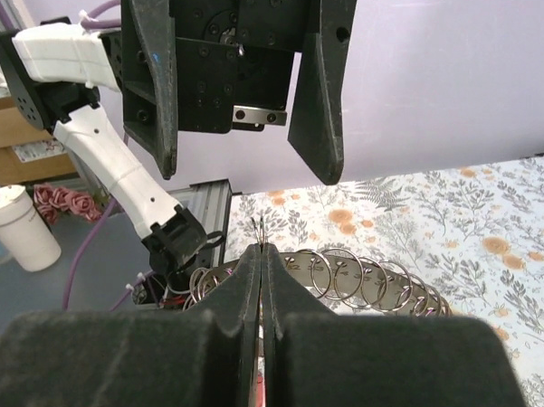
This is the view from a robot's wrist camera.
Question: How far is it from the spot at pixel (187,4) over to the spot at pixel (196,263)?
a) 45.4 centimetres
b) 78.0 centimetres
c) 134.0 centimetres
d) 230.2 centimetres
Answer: a) 45.4 centimetres

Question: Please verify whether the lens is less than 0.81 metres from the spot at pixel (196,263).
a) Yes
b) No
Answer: a) Yes

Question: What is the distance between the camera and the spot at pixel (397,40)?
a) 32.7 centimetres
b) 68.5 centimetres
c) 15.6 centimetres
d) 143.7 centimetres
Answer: b) 68.5 centimetres

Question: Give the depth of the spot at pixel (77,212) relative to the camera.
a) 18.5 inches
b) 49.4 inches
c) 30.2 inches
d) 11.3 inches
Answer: c) 30.2 inches

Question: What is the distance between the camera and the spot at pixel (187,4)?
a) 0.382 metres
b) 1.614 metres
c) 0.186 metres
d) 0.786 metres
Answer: c) 0.186 metres

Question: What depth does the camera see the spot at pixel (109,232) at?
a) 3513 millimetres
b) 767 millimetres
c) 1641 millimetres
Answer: b) 767 millimetres

